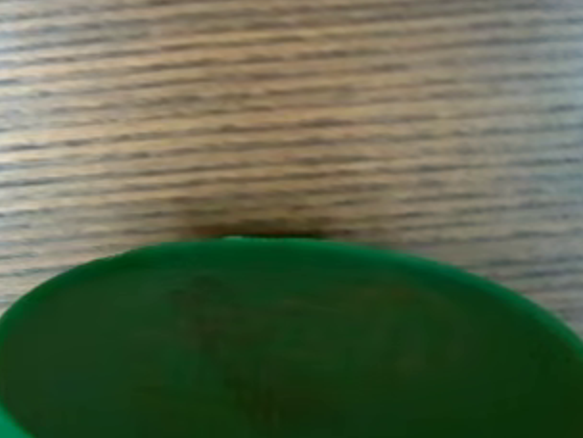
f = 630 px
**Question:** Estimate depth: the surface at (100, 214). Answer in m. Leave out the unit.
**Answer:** 0.105

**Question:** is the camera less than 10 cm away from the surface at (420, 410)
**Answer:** yep

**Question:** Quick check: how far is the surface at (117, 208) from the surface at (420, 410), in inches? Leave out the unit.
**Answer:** 2.4

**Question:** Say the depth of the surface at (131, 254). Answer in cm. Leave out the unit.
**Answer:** 10.2

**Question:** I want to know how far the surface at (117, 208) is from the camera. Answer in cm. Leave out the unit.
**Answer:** 10.5

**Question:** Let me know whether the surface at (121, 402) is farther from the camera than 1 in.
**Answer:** yep

